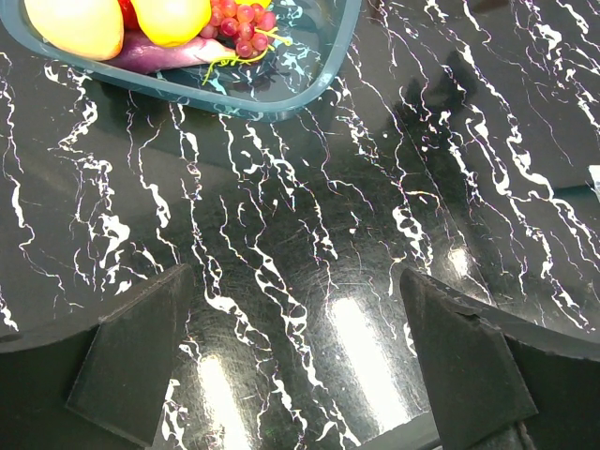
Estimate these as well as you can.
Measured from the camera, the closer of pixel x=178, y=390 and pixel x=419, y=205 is pixel x=178, y=390.
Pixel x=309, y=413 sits 351 millimetres from the camera.
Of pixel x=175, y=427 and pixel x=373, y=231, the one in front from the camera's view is pixel x=175, y=427.
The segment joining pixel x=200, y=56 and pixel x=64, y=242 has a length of 251 millimetres.
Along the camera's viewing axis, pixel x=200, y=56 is 411 millimetres out.
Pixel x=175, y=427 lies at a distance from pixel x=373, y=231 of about 278 millimetres.
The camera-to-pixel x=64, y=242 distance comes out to 382 millimetres.
